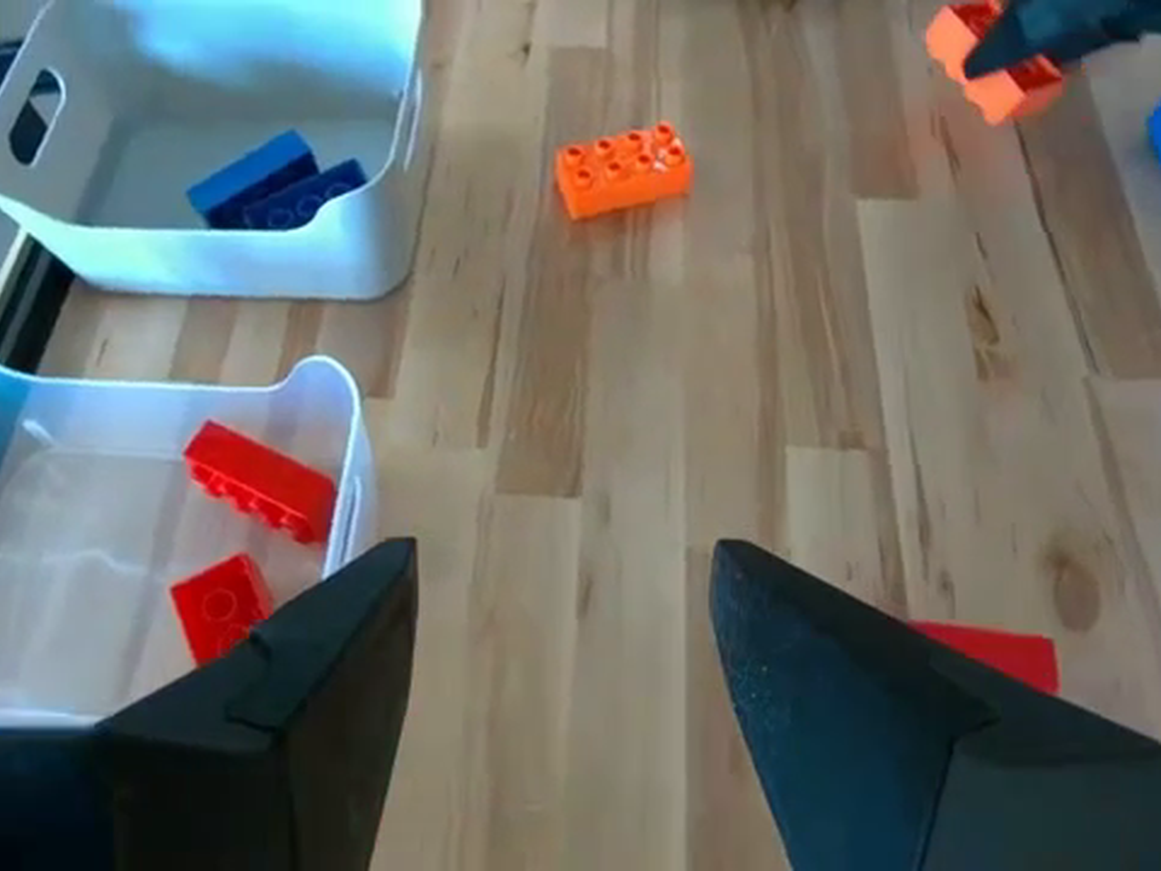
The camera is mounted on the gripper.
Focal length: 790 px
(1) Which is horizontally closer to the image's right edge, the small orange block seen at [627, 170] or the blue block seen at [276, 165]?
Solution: the small orange block
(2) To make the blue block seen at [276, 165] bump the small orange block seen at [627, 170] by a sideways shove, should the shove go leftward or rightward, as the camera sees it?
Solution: rightward
